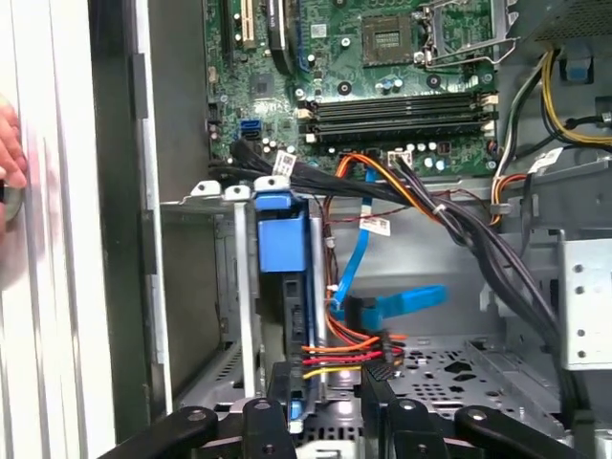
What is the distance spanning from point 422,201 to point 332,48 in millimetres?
160

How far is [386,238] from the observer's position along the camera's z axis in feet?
1.125

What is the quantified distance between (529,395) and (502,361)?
78 millimetres

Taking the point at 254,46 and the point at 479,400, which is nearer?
the point at 479,400

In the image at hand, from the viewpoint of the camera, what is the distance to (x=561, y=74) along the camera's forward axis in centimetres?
31.8

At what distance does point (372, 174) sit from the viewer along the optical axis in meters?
0.288

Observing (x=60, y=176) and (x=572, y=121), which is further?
(x=60, y=176)

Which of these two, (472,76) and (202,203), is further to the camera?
(472,76)

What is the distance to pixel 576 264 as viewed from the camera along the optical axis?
174 millimetres

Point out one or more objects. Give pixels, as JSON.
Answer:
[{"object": "blue data cable", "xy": [382, 304]}]

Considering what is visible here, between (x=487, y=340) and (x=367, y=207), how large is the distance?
0.169m

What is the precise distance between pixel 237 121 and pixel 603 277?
0.918 feet

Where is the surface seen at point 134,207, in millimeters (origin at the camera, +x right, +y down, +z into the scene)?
(-80, -12, 179)

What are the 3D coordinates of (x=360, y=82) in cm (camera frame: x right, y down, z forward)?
(4.9, -12.9, 32.4)

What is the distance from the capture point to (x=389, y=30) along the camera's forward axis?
31.9cm

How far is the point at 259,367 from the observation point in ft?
0.652

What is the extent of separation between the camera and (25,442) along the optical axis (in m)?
0.380

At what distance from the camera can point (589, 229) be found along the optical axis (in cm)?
20.6
